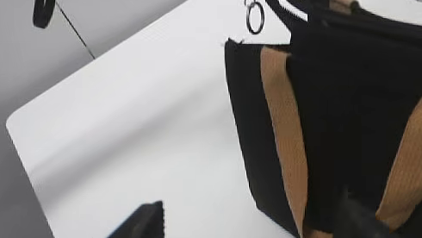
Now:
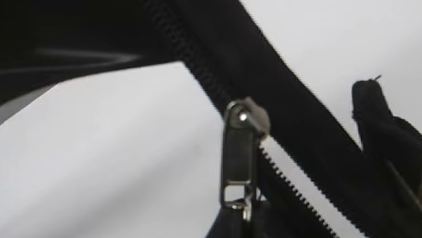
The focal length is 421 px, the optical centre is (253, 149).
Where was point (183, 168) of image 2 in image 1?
[195, 105]
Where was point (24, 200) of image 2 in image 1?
[71, 141]
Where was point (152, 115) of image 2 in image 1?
[167, 81]
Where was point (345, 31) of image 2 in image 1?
hidden
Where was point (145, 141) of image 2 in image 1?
[164, 95]
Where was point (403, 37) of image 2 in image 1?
hidden
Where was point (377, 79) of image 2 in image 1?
hidden
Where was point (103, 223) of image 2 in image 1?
[139, 143]
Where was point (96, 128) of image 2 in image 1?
[124, 93]
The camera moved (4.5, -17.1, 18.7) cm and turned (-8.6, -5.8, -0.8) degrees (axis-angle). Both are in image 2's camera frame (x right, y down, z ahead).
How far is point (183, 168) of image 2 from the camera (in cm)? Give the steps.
Same point in image 1: (195, 105)
Lens distortion: small
With the camera's turn undone = (195, 105) rotated by (8.6, 5.8, 0.8) degrees = (238, 40)
Shift in y = 40 - 168 = -128 px
Pixels from centre = 40 - 149 = -109 px
Depth = (focal length * move down - pixels from centre * move ahead) / shift = (421 * (-17.1) - (-109) * 18.7) / (-128) = (-7199.1 - (-2038.3)) / (-128) = -5160.8 / (-128) = 40.3 cm
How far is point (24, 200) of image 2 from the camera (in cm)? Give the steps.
Same point in image 1: (71, 141)
Lens distortion: small
With the camera's turn undone = (71, 141) rotated by (8.6, 5.8, 0.8) degrees = (118, 76)
Shift in y = 76 - 200 = -124 px
Pixels from centre = 76 - 149 = -73 px
Depth = (focal length * move down - pixels from centre * move ahead) / shift = (421 * (-17.1) - (-73) * 18.7) / (-124) = (-7199.1 - (-1365.1)) / (-124) = -5834 / (-124) = 47.0 cm
